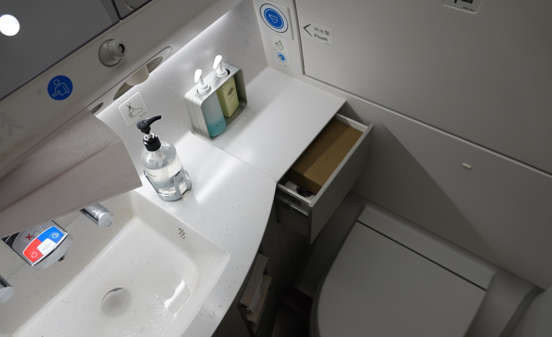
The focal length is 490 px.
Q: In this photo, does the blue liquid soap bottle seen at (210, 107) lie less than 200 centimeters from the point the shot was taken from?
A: Yes
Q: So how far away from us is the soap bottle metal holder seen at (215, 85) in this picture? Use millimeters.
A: Roughly 1049 millimeters from the viewpoint.
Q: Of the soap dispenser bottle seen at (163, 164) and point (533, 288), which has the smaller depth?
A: That would be the soap dispenser bottle seen at (163, 164).
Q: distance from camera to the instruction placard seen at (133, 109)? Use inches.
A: The instruction placard seen at (133, 109) sits about 37.9 inches away.
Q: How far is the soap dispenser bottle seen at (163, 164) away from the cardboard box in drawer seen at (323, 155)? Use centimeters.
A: Straight line: 36.2 centimeters.
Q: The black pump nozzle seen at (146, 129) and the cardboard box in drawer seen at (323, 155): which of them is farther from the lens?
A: My answer is the cardboard box in drawer.
